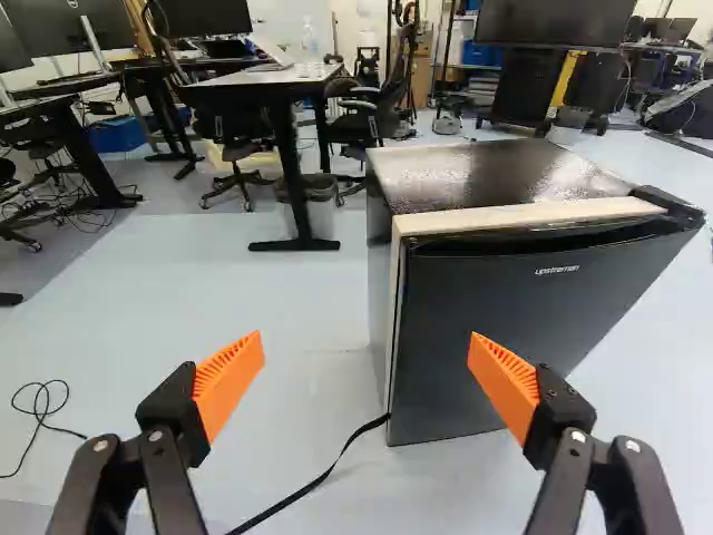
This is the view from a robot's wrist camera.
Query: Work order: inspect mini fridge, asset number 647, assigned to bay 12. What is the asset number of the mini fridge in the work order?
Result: The asset number is 647.
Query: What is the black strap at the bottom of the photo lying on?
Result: The pale floor
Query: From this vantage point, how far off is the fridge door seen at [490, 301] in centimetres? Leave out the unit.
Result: 43
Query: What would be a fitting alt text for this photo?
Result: A gripper with orange fingers faces a small dark fridge on the floor of a cluttered workspace with desks and monitors.
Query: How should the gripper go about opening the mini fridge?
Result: Grip the edge of the door gently and swing it open slowly so that the fridge doesn't tip or slide.
